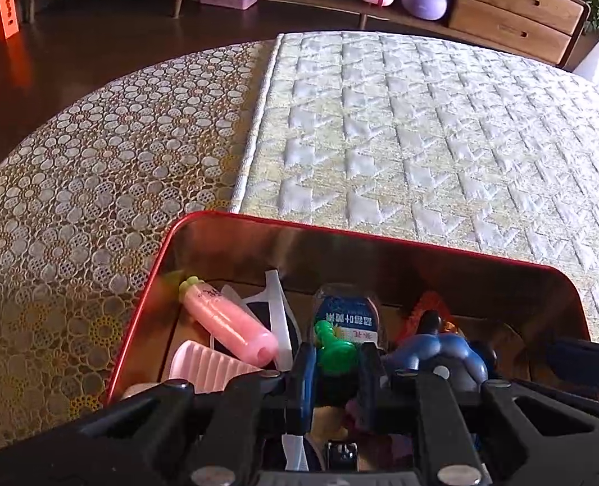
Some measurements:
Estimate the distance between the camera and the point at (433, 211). 11 in
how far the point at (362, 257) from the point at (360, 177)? 5 in
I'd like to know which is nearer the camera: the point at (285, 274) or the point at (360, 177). The point at (285, 274)
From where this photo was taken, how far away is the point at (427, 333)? 6 in
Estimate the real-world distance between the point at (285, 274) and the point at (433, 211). 5 in
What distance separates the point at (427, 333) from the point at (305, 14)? 71 in
